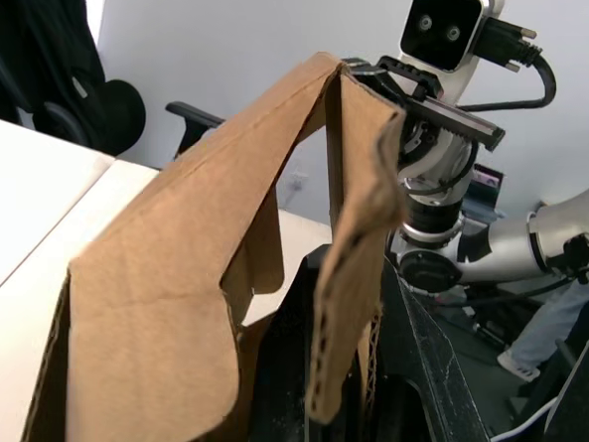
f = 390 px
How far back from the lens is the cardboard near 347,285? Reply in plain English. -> By my estimate, the cardboard near 347,285 is 6.2 centimeters from the camera.
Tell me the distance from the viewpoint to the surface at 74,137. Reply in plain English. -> The picture puts the surface at 74,137 at a depth of 82.5 centimeters.
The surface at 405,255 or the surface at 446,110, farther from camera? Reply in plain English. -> Of the two, the surface at 405,255 and the surface at 446,110, the farther is the surface at 405,255.
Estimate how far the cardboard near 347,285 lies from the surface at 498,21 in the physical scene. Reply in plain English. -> The 3D distance between the surface at 498,21 and the cardboard near 347,285 comes to 19.8 centimeters.
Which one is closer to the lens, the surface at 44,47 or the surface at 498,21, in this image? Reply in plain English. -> In the comparison between the surface at 44,47 and the surface at 498,21, the closer to the camera is the surface at 498,21.
